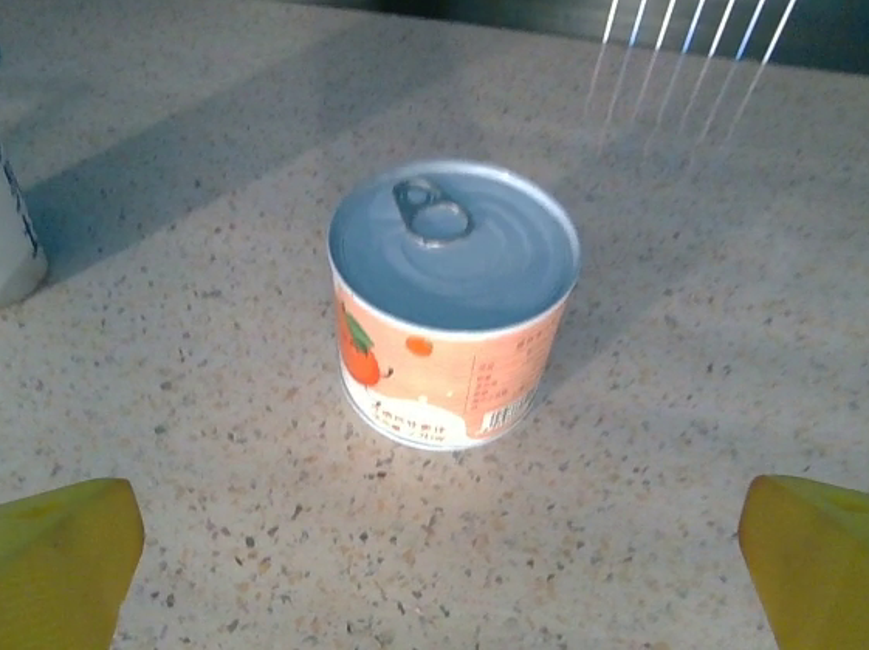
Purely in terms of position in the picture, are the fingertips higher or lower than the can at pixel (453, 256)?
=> lower
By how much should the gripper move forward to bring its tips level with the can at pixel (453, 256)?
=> 9.3 cm
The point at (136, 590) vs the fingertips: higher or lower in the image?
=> lower
